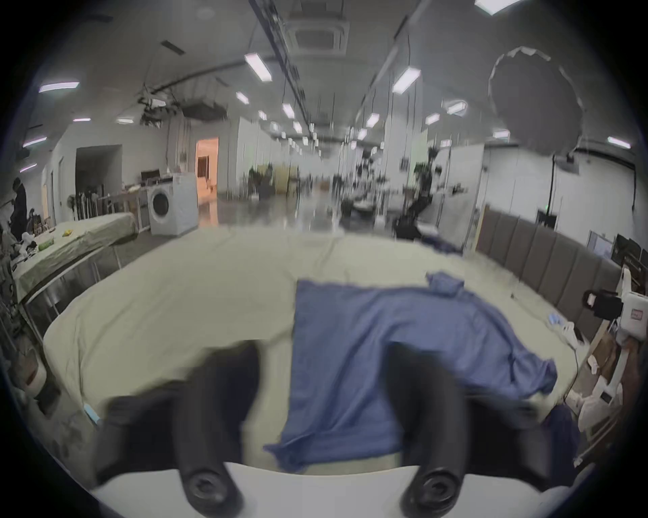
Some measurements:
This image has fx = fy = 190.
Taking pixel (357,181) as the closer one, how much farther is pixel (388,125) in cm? around 110 cm
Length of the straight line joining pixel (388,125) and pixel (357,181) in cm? around 329 cm
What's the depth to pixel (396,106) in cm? around 483 cm
